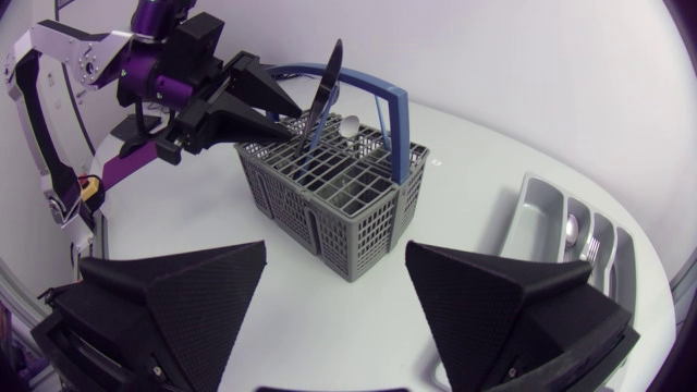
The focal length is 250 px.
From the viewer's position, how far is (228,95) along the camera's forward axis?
0.189m

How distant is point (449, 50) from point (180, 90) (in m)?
0.649

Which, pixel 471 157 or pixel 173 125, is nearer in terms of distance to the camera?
pixel 173 125

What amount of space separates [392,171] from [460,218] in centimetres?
19.2

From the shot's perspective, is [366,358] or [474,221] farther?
[474,221]

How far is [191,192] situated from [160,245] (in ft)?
0.452

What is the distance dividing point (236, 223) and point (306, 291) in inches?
6.60

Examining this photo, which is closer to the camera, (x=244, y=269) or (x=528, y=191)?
(x=244, y=269)

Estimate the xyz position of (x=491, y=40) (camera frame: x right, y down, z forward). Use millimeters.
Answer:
(386, -360, 459)

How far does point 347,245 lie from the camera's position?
23.1 centimetres

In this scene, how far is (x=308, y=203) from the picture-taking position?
0.239 metres

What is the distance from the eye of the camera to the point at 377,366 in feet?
0.651

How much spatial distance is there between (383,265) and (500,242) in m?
0.182

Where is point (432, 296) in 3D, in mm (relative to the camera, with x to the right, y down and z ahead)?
(33, 40, 77)

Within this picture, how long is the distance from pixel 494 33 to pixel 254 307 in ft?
2.431

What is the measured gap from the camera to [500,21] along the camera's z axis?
41.1 centimetres

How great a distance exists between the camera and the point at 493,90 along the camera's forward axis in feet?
1.735

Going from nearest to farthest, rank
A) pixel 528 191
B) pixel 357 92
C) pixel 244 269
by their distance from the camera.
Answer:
pixel 244 269, pixel 528 191, pixel 357 92

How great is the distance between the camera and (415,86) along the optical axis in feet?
2.299

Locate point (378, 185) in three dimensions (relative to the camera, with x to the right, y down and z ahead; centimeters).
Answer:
(3.8, 0.2, 23.6)

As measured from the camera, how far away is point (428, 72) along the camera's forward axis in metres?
0.642

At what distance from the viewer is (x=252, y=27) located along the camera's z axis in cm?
111.4

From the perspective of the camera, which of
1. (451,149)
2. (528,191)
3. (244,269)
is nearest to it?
(244,269)
